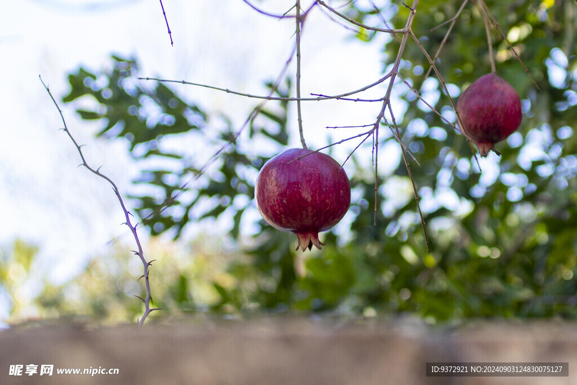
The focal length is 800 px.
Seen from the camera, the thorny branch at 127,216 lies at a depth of 798 mm.
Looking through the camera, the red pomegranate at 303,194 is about 691 mm away.
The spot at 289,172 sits 697 mm from the camera.
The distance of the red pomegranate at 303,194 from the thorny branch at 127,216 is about 206 mm.
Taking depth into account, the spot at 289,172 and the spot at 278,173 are 11 mm apart.
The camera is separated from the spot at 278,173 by 702 mm.
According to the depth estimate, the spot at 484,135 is 807 mm from the camera.
